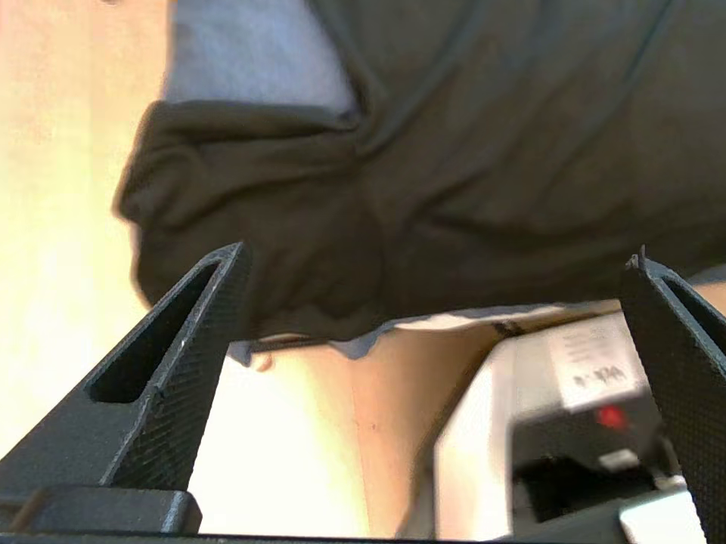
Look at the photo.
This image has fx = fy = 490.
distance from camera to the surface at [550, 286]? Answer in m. Roughly 0.383 meters
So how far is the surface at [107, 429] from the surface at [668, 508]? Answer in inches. Roughly 12.4 inches
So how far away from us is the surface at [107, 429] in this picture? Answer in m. Roughly 0.075 meters
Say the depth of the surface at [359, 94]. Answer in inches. Roughly 11.4 inches
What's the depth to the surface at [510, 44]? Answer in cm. Roughly 29.5 centimeters
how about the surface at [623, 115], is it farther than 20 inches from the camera No
